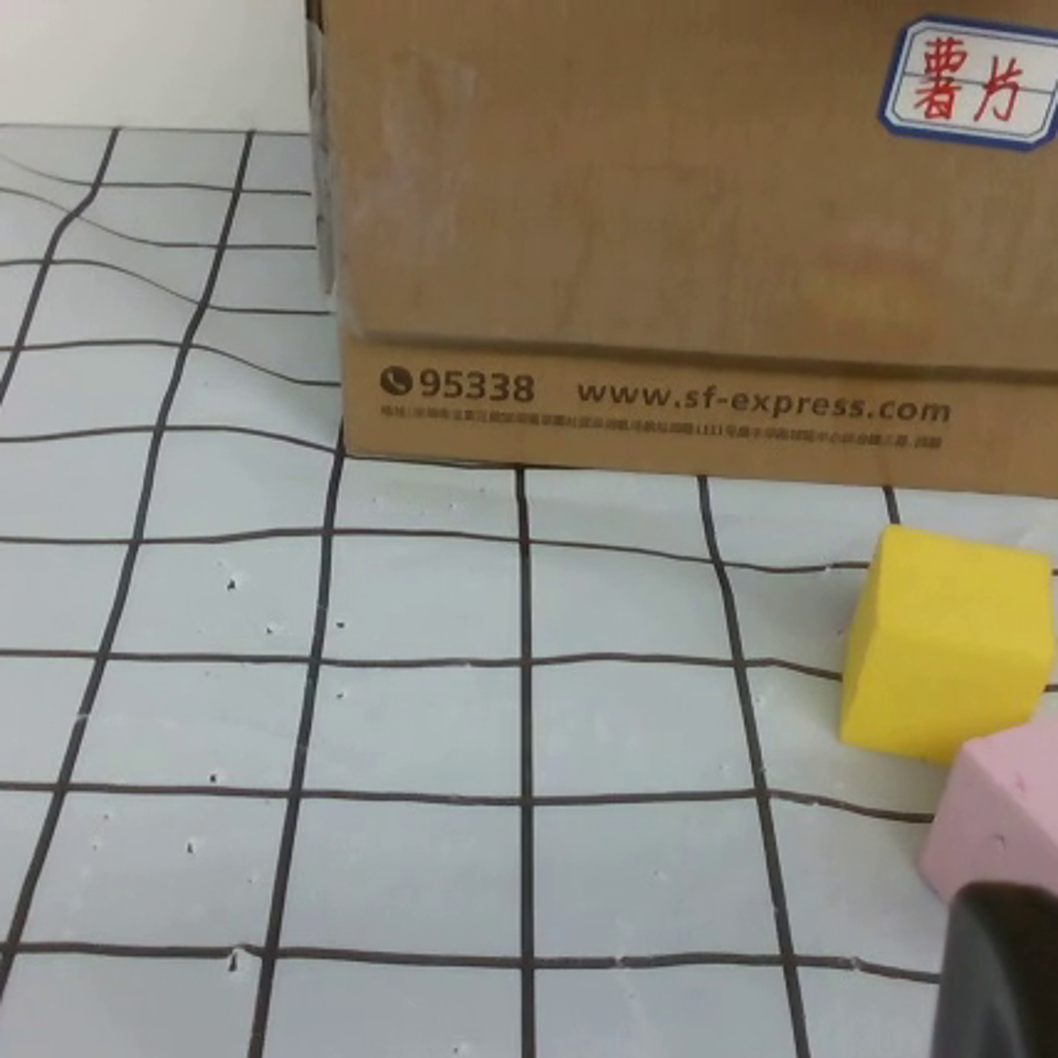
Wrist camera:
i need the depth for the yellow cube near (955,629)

Roughly 30.5 centimeters.

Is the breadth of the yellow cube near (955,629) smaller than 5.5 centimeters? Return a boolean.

True

